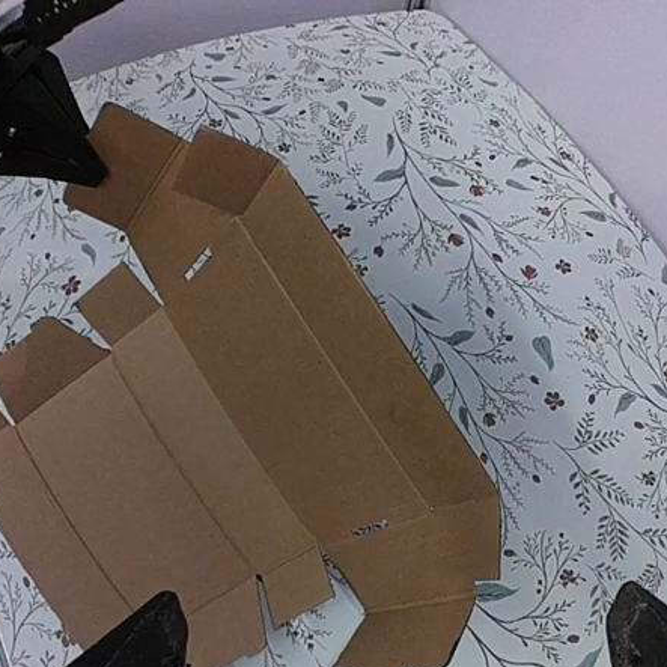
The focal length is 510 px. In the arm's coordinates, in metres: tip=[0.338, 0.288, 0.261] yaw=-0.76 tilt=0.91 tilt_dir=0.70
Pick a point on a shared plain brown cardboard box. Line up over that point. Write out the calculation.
Shared plain brown cardboard box: pixel (256, 422)
Where the gripper would land: (342, 606)
Gap right in the image: about -0.055 m
Gap up in the image: about 0.105 m
Image right, in the arm's axes = (cos(yaw), sin(yaw)) = (cos(-0.76), sin(-0.76)) = (0.725, -0.689)
Image up, in the arm's axes = (-sin(yaw), cos(yaw)) = (0.689, 0.725)
Move = gap right * image right + gap up * image up = -0.055 * (0.725, -0.689) + 0.105 * (0.689, 0.725) = (0.032, 0.114) m
New position = tip + move = (0.338, 0.288) + (0.032, 0.114) = (0.370, 0.402) m
Length of the move = sqrt(0.032^2 + 0.114^2) = 0.118 m
Already lined up (within 0.02 m)? 0.118 >= 0.02, so no
